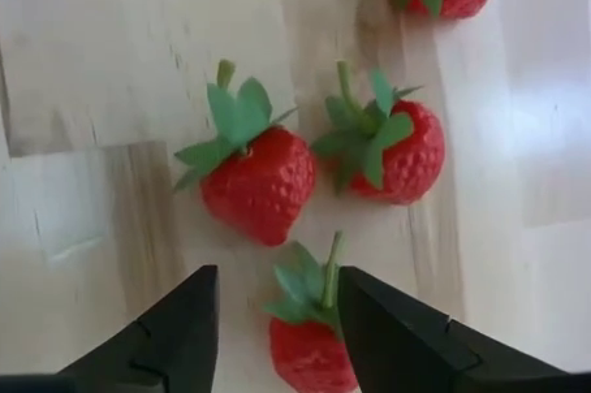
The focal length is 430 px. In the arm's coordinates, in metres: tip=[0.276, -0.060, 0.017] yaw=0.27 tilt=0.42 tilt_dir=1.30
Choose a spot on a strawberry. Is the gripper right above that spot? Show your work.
Strawberry: pixel (310, 350)
Spot straight below the gripper: (262, 269)
Error right in the picture ~ 0.009 m
Error up in the picture ~ -0.020 m
Picture right, in the arm's axes = (cos(yaw), sin(yaw)) = (cos(0.27), sin(0.27)) = (0.964, 0.267)
Picture up, in the arm's axes = (-sin(yaw), cos(yaw)) = (-0.267, 0.964)
Move = error right * picture right + error up * picture up = 0.009 * (0.964, 0.267) + (-0.020) * (-0.267, 0.964) = (0.014, -0.017) m
New position = tip + move = (0.276, -0.060) + (0.014, -0.017) = (0.290, -0.077) m
Distance to move = sqrt(0.014**2 + (-0.017)**2) = 0.022 m
Lined up (within 0.02 m)? 0.022 >= 0.02, so no
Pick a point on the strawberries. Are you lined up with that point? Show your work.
Strawberries: pixel (258, 181)
Spot straight below the gripper: (262, 269)
Error right in the picture ~ -0.008 m
Error up in the picture ~ 0.027 m
Picture right, in the arm's axes = (cos(yaw), sin(yaw)) = (cos(0.27), sin(0.27)) = (0.964, 0.267)
Picture up, in the arm's axes = (-sin(yaw), cos(yaw)) = (-0.267, 0.964)
Move = error right * picture right + error up * picture up = -0.008 * (0.964, 0.267) + 0.027 * (-0.267, 0.964) = (-0.015, 0.024) m
New position = tip + move = (0.276, -0.060) + (-0.015, 0.024) = (0.261, -0.036) m
Distance to move = sqrt((-0.015)**2 + 0.024**2) = 0.028 m
Lined up (within 0.02 m)? 0.028 >= 0.02, so no
